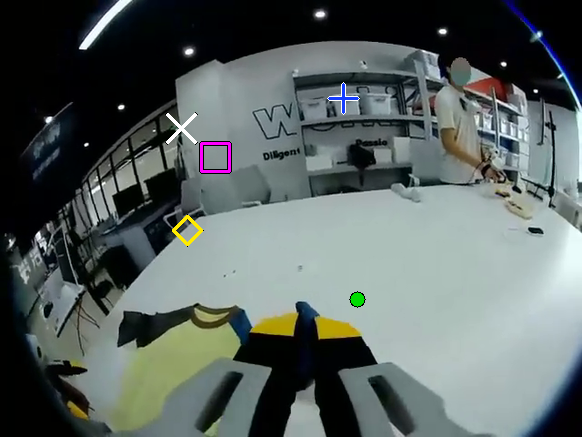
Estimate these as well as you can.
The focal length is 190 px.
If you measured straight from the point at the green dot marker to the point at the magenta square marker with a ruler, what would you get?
2.55 m
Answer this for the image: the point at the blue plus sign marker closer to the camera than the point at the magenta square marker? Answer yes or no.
yes
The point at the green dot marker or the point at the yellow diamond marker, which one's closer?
the point at the green dot marker
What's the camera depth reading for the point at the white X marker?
2.03 m
